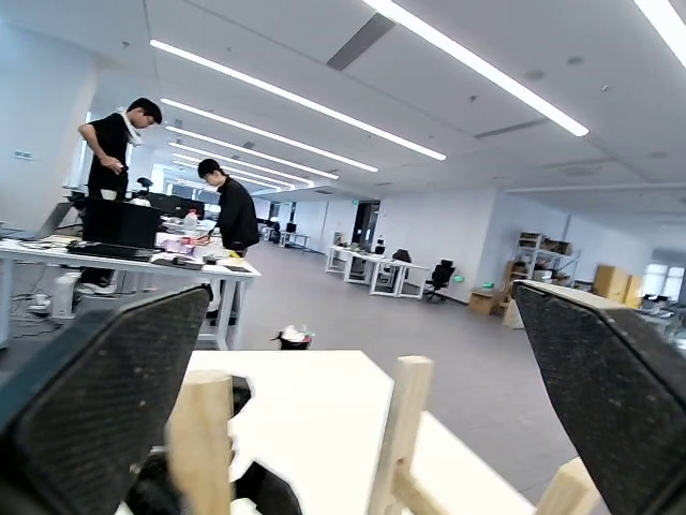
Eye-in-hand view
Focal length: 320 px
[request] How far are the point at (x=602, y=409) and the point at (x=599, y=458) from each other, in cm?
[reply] 1.1 cm
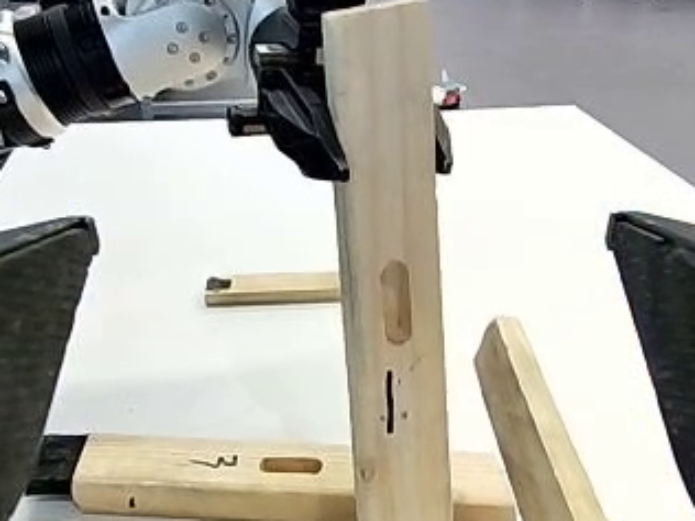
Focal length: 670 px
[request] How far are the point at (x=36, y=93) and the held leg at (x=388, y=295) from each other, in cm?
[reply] 21.7 cm
